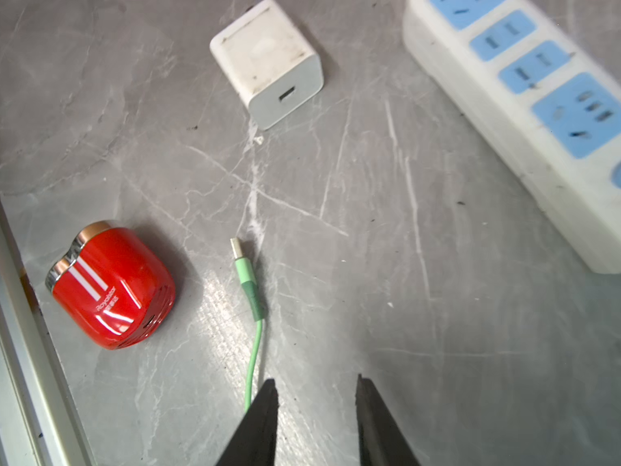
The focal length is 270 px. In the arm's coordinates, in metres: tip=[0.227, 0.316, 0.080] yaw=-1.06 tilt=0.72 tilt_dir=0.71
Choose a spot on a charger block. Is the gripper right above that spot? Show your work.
Charger block: pixel (264, 55)
Spot straight below the gripper: (337, 361)
Offset right in the image ≈ -0.041 m
Offset up in the image ≈ 0.168 m
Image right, in the arm's axes = (cos(yaw), sin(yaw)) = (cos(-1.06), sin(-1.06)) = (0.489, -0.872)
Image up, in the arm's axes = (-sin(yaw), cos(yaw)) = (0.872, 0.489)
Move = offset right × image right + offset up × image up = -0.041 × (0.489, -0.872) + 0.168 × (0.872, 0.489) = (0.126, 0.118) m
Target = tip + move = (0.227, 0.316) + (0.126, 0.118) = (0.353, 0.434) m
Distance to move = √(0.126² + 0.118²) = 0.173 m
Lined up (within 0.02 m)? 0.173 ≥ 0.02, so no
